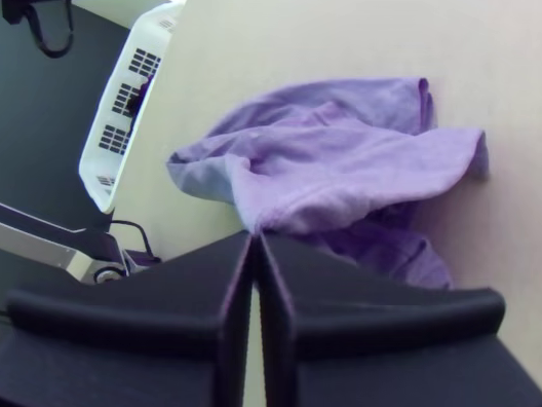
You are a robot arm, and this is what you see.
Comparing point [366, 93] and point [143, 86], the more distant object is point [143, 86].
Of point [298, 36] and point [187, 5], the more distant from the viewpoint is point [187, 5].
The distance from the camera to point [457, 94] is 26 centimeters.
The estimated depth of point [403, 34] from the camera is 30 centimeters.
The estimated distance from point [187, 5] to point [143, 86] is 44 centimeters.
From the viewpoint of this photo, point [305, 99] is 35 centimeters away.
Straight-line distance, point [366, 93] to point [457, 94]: 9 centimeters.
